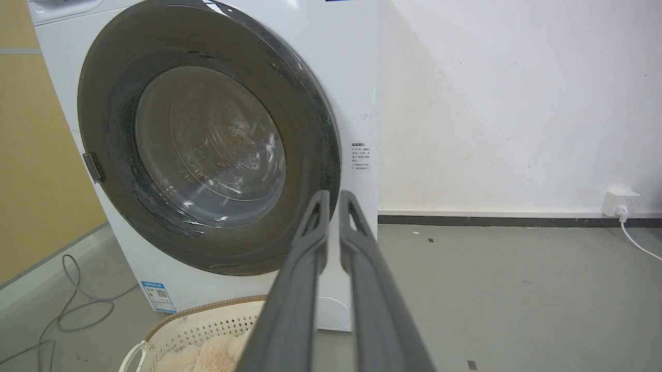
Does the camera see the surface at 450,126 from a shorter distance than the surface at 313,111?
no
How far off is the surface at 549,334 from whoever took this picture? (Unit: inches)
around 23.1 inches
Give me the range from the camera to the surface at 246,180. (Unit: inches)
around 20.8 inches
is the surface at 539,299 behind the surface at 516,255 depth-wise
no
Depth reading at the surface at 231,114? (Unit: inches)
around 18.3 inches
What's the 3D distance the surface at 539,299 to the surface at 231,114? (Unit: inches)
around 36.1 inches
